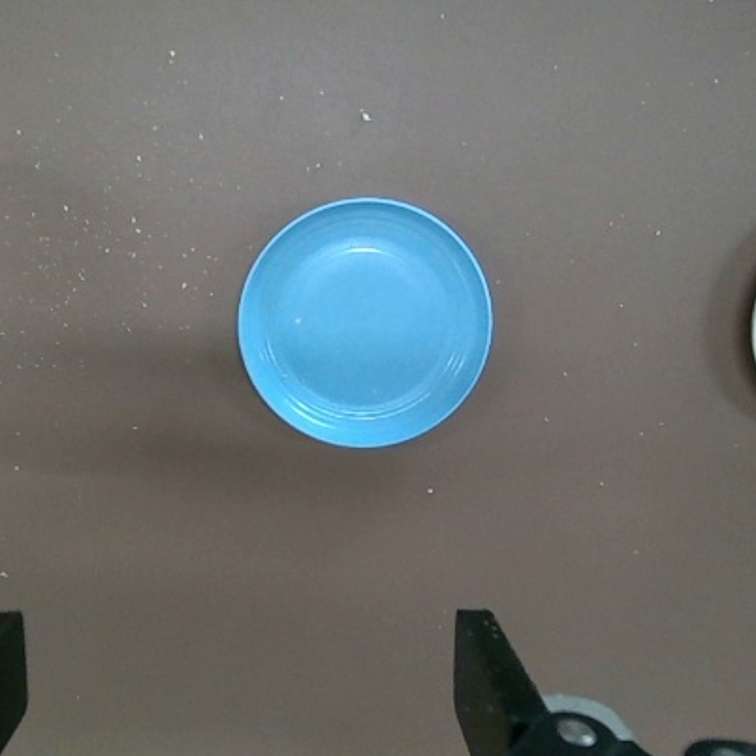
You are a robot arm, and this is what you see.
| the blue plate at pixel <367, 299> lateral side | right |
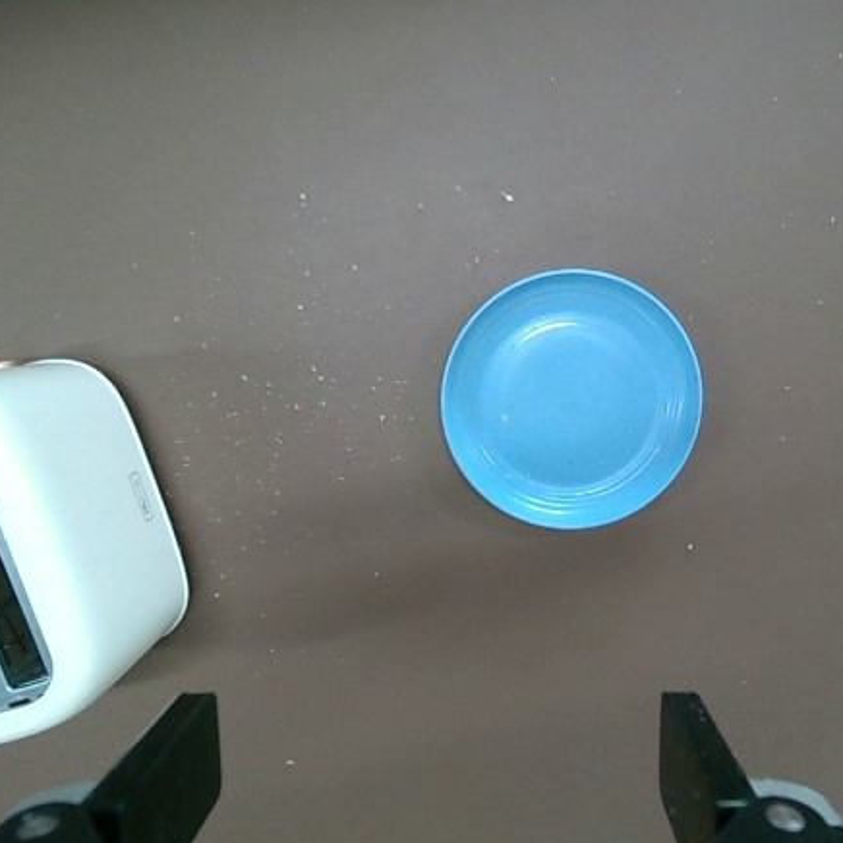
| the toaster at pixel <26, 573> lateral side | left |
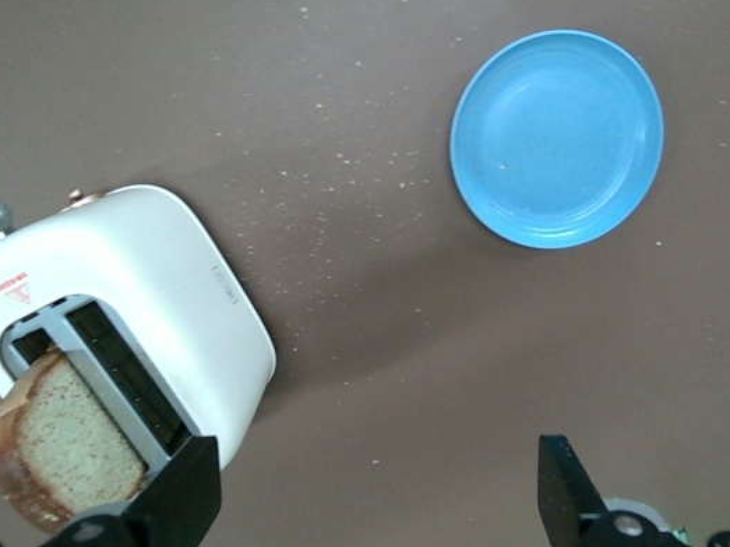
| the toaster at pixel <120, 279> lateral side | left |
